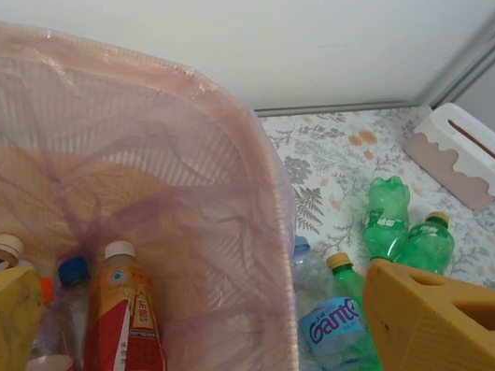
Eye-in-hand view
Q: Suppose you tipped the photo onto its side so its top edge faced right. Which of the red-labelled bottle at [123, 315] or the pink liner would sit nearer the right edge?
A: the pink liner
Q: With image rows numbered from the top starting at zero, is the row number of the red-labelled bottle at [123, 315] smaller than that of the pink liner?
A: no
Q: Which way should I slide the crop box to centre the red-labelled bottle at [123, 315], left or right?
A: left
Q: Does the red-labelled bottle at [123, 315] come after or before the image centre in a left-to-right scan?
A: before
